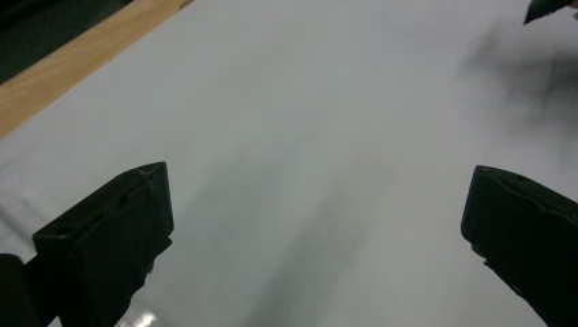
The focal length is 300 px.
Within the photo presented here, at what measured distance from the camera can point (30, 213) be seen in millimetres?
232

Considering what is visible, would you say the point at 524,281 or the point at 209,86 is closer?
the point at 524,281

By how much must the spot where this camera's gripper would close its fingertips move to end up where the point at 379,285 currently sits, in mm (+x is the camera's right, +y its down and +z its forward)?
(55, 79, 96)

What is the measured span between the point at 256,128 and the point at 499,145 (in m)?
0.226

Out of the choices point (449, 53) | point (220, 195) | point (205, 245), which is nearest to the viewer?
point (205, 245)

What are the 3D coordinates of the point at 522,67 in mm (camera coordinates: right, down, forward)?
(259, -107, 325)

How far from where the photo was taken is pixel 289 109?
29.1 centimetres

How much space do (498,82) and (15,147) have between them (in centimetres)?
47.7

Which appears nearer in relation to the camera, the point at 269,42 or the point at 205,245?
the point at 205,245

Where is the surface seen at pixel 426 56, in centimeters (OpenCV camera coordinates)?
(15.5, -12.2, 33.4)

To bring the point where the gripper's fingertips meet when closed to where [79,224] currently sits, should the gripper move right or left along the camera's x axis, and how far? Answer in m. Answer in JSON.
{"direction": "left", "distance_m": 0.051}

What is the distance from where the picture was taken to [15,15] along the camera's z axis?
139.8 cm

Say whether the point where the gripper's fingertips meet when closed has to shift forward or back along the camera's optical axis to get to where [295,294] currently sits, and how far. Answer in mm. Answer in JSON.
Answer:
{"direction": "forward", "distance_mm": 92}

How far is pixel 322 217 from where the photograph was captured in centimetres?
23.5

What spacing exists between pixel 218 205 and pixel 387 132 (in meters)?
0.167

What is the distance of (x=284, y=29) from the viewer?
0.355 metres

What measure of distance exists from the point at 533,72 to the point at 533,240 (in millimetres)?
351

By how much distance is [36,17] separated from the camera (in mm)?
1399

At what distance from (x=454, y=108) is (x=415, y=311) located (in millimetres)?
199

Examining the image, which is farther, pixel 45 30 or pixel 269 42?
pixel 45 30

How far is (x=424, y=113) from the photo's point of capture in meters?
0.291

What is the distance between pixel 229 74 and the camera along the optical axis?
31.4 cm

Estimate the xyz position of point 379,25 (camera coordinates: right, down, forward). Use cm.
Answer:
(11.1, -17.1, 36.2)

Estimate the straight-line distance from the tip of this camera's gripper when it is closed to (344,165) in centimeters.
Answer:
15.1

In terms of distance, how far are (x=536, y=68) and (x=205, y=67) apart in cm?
36.4

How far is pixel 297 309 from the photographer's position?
0.657 feet

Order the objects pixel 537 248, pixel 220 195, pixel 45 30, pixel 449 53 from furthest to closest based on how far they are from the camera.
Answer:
pixel 45 30 > pixel 449 53 > pixel 220 195 > pixel 537 248
